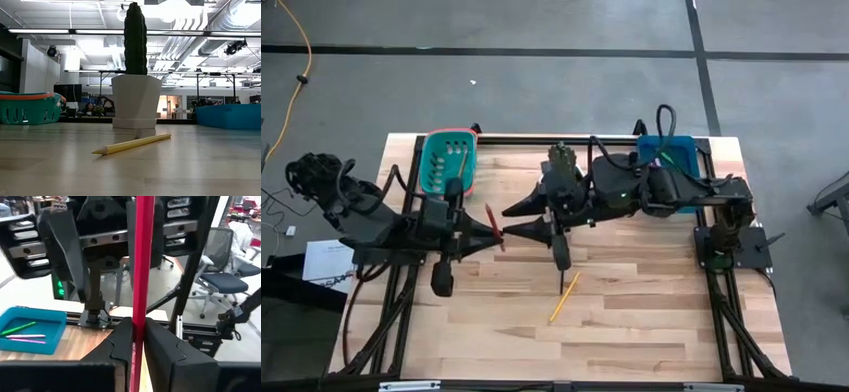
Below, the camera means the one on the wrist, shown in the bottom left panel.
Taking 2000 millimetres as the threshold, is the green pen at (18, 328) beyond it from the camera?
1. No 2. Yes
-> 1
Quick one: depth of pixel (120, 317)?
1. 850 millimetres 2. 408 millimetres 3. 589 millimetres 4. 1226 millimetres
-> 1
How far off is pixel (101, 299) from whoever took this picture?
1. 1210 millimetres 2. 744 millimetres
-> 2
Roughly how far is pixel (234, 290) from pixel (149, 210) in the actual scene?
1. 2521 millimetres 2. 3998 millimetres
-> 1
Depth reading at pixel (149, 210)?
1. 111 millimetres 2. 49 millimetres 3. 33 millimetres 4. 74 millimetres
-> 4
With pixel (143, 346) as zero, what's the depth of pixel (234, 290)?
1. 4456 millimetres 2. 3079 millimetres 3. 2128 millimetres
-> 3
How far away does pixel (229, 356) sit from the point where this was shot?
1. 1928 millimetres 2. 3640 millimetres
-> 1
